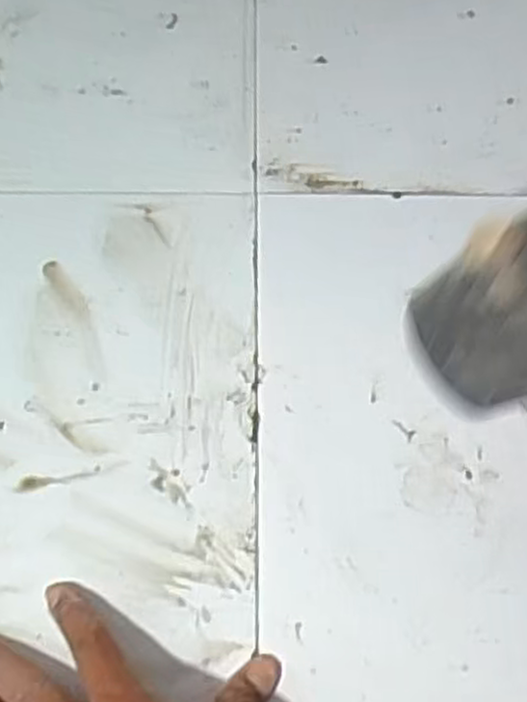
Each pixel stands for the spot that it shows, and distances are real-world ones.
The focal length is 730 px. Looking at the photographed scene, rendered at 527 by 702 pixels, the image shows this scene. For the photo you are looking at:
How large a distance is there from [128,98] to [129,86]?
1.8cm

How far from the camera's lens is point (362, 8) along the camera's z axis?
2.493 ft

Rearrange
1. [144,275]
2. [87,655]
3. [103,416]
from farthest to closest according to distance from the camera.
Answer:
[144,275]
[103,416]
[87,655]

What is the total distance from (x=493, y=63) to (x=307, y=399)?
0.432m

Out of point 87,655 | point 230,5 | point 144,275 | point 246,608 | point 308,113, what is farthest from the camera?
point 230,5

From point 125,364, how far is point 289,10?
0.455m

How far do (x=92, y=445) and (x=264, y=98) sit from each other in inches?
14.40

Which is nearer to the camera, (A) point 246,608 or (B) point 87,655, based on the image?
(B) point 87,655

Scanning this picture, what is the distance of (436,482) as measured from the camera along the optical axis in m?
0.504

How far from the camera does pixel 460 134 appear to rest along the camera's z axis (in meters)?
0.662

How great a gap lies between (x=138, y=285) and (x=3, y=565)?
0.213 m

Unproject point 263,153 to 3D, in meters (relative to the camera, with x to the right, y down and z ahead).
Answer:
(0.000, -0.179, 0.647)

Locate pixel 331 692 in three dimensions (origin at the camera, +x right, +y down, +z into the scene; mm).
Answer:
(41, 193, 448)

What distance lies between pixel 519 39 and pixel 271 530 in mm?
589

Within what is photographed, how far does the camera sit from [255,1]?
0.764 m

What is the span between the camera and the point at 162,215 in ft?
2.020

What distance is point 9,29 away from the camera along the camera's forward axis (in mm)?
730

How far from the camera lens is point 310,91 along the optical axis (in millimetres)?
691

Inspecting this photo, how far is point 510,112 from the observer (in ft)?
2.240

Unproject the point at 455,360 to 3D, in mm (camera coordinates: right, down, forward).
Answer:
(80, 4, 303)

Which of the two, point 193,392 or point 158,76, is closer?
point 193,392

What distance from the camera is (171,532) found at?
49.0cm

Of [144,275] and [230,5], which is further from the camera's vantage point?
[230,5]
